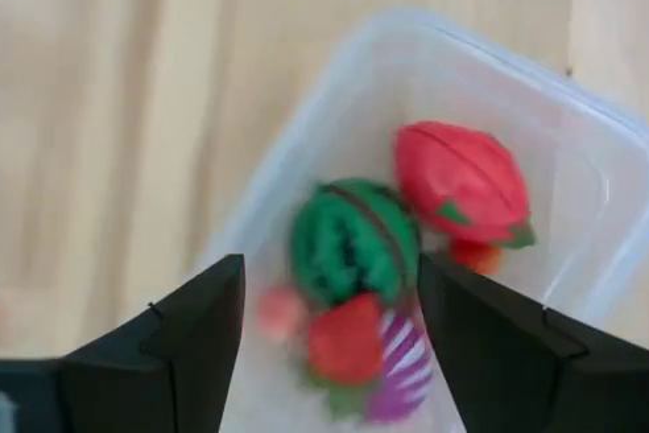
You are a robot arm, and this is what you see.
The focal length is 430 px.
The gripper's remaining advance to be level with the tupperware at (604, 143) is 11 cm.
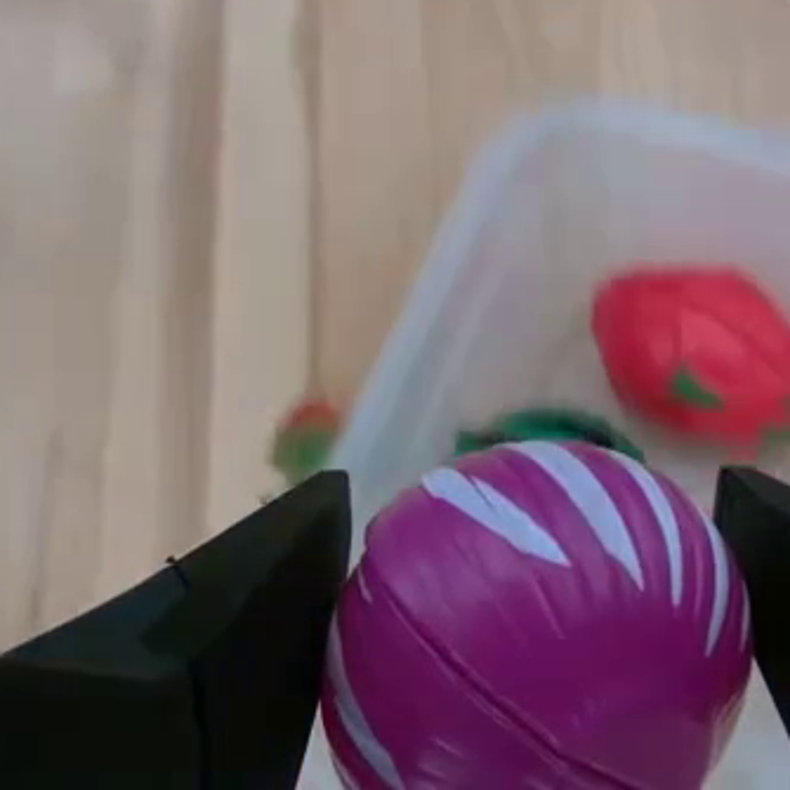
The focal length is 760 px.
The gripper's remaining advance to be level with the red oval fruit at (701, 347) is 10 cm.
